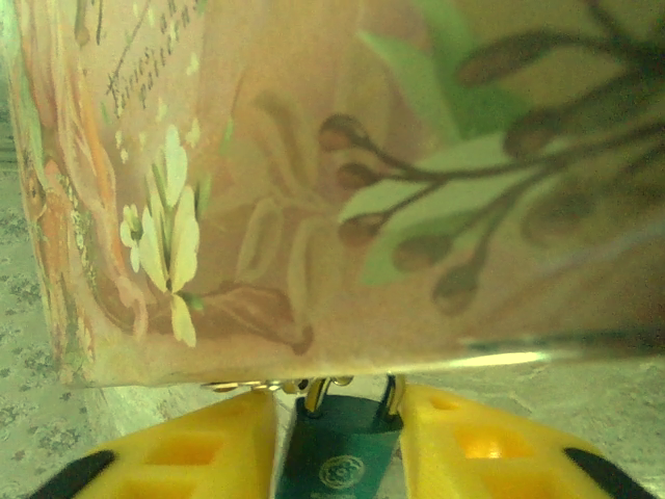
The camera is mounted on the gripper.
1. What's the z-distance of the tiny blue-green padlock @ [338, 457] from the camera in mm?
80 millimeters.
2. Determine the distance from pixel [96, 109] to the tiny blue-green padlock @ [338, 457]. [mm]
90 millimeters.
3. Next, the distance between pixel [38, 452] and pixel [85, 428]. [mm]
59 millimeters.
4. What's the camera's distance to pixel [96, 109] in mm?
89 millimeters.
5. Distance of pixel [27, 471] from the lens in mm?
550 millimeters.
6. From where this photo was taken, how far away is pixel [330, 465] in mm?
81 millimeters.
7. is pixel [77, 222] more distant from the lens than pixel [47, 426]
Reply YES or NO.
NO.
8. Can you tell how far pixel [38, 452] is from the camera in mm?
564 millimeters.
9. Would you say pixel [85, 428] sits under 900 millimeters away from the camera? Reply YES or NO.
YES.
